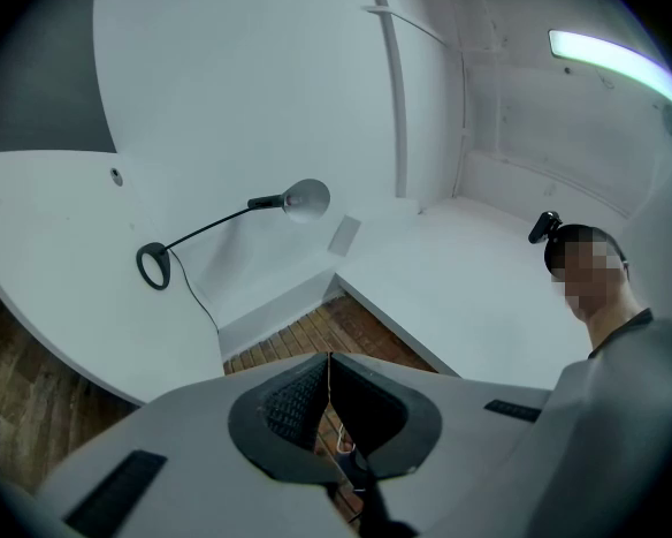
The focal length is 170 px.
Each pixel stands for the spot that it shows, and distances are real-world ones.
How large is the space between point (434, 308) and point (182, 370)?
0.834 metres

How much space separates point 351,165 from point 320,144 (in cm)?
20.2

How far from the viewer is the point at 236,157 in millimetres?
498

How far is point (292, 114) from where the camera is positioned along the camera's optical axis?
1.725 feet

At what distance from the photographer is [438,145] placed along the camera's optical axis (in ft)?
3.374

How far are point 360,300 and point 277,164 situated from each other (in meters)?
0.677

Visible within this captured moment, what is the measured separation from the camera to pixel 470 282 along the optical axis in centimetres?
69.8

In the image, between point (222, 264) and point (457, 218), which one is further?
point (457, 218)

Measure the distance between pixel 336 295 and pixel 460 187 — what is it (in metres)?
1.597

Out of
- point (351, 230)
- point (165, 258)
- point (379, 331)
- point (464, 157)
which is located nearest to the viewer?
point (165, 258)

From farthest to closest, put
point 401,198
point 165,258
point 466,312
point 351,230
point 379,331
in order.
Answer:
1. point 401,198
2. point 351,230
3. point 379,331
4. point 466,312
5. point 165,258

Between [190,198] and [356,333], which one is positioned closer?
[190,198]

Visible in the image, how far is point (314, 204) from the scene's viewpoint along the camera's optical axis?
0.507 metres

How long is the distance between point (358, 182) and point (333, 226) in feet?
0.901

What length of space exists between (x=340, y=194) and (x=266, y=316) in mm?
695

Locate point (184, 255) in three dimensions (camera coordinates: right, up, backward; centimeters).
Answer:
(-58.7, 5.3, -53.8)

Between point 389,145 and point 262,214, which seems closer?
point 262,214

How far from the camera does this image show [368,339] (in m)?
0.723

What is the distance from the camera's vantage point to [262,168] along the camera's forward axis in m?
0.575

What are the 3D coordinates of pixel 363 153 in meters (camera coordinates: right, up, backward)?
(0.145, 0.594, -0.796)

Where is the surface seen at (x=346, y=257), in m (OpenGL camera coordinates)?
(0.056, 0.059, -0.878)

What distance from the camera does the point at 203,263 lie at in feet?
1.960

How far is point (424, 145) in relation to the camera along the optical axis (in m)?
0.941
